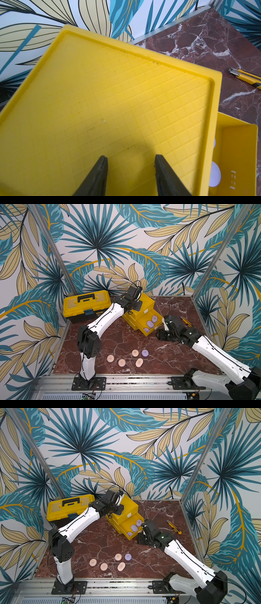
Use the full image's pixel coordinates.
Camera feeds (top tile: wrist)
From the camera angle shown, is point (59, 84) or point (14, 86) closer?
point (59, 84)

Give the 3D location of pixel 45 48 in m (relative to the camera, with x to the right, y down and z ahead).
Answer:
(-0.241, -0.132, 0.309)

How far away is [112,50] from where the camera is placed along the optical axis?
137 mm

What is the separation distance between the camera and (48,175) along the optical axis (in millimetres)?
100

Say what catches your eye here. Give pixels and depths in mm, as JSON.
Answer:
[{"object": "yellow chest", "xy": [110, 102], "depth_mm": 118}]

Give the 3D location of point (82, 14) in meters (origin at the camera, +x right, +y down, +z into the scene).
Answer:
(-0.128, -0.208, 0.289)

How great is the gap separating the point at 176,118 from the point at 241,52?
0.50m

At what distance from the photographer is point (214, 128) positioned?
0.10m

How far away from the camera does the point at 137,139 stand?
0.10m

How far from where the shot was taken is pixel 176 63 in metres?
0.12

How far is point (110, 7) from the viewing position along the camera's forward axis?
31.2 centimetres

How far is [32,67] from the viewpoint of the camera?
1.094 feet

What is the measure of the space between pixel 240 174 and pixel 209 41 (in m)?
0.41

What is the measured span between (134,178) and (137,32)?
17.96 inches

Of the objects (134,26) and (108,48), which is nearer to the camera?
(108,48)

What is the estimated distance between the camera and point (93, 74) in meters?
0.13

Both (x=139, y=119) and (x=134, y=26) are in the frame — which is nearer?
(x=139, y=119)

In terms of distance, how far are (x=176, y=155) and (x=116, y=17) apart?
1.263ft
